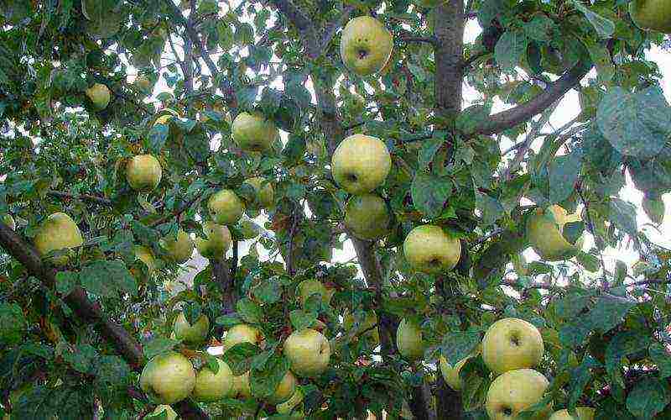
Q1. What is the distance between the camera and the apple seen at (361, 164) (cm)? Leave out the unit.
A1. 115.7

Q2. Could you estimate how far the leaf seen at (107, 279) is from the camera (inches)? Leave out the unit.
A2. 41.6

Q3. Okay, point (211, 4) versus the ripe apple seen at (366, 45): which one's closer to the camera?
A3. ripe apple seen at (366, 45)

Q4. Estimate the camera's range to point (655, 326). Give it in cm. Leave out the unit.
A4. 95.8

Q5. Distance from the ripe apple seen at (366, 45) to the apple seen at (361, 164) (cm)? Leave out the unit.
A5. 17.8

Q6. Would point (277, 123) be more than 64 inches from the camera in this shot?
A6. no

